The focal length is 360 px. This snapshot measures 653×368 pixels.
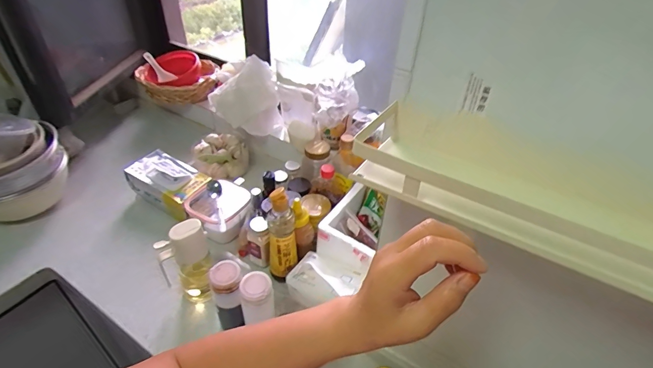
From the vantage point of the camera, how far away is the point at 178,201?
901mm

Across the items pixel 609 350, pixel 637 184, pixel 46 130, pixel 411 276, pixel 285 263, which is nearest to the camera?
pixel 411 276

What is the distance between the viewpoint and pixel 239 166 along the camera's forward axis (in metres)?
1.101

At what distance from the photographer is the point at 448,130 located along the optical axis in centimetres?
38.3

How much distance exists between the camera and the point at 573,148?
14.56 inches

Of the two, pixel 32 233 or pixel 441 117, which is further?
pixel 32 233

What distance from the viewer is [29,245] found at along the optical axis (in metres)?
0.893

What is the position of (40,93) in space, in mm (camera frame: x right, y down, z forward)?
(-785, -247, 996)

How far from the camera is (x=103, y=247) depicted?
0.887 metres

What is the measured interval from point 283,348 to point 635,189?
0.368 meters

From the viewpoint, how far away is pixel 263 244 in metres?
0.814

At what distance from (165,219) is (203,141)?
0.268 meters

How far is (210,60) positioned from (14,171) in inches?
28.43

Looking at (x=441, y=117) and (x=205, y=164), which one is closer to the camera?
(x=441, y=117)

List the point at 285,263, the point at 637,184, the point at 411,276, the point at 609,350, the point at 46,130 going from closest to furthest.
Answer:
the point at 411,276
the point at 637,184
the point at 609,350
the point at 285,263
the point at 46,130

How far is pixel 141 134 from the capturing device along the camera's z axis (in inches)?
47.70

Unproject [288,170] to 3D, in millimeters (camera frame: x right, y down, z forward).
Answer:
(-103, -35, 971)

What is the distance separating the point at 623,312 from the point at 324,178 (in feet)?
1.970

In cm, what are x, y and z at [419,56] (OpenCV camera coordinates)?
(9.3, -12.8, 36.3)

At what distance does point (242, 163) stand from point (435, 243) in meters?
0.947

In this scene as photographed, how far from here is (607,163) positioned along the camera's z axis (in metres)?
0.362

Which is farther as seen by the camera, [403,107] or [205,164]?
[205,164]

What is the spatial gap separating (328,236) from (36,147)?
0.733 m
